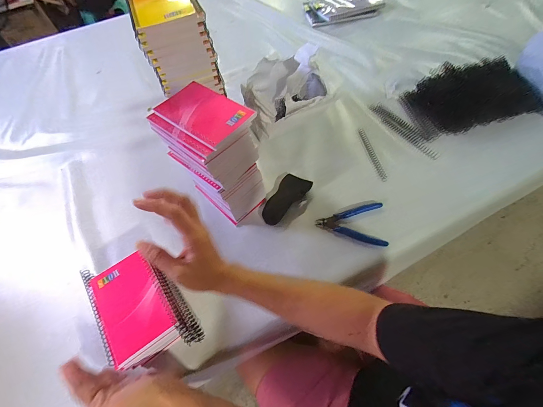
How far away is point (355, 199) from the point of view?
0.490 meters

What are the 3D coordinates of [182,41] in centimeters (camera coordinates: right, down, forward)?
(-12.8, -23.3, 36.4)

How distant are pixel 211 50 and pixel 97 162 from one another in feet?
1.347

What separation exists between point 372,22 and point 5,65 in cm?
120.2

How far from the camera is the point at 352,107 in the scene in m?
0.622

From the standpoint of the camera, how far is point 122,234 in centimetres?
48.2

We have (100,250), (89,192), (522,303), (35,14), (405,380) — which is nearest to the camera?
(405,380)

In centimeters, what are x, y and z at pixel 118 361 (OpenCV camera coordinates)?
(-18.7, 19.3, 31.0)

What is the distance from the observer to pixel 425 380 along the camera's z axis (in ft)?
0.916

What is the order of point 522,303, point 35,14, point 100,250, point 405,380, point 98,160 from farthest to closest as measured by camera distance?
point 35,14 → point 522,303 → point 98,160 → point 100,250 → point 405,380

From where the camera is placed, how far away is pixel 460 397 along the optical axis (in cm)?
26.0

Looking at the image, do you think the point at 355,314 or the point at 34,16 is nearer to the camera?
the point at 355,314

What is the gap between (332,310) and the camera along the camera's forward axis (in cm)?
32.0

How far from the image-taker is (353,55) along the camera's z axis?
712 millimetres

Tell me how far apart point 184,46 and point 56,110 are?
23.19 inches

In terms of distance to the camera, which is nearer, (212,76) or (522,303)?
(212,76)

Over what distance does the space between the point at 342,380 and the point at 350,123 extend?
1.747 ft

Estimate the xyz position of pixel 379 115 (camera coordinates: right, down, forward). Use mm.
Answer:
(251, -205, 594)

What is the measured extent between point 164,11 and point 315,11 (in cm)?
67.1

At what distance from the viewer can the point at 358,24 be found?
0.870 m

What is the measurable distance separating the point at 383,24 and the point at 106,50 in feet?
2.989

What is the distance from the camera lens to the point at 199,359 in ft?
1.241

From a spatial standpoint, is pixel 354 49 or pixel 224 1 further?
pixel 224 1
